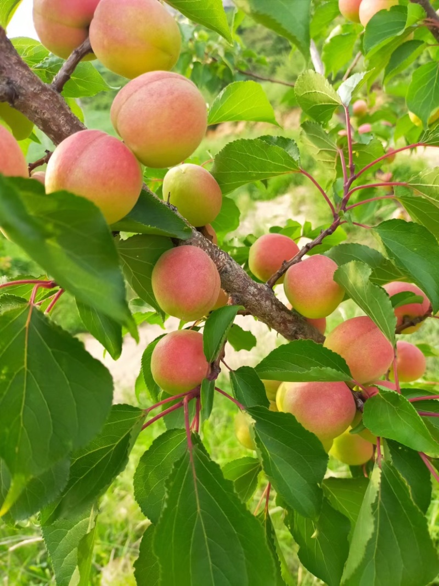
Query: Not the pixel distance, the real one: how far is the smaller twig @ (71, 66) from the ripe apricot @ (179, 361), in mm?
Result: About 169mm.
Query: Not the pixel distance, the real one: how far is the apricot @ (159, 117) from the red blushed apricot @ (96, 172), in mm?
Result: About 47mm.
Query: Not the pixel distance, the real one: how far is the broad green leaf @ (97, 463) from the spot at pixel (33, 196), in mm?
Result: About 172mm.
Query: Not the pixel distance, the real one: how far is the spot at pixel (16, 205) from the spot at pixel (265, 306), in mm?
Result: About 211mm.
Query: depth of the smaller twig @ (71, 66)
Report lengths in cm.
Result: About 37cm.
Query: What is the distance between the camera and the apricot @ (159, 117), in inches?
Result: About 14in.
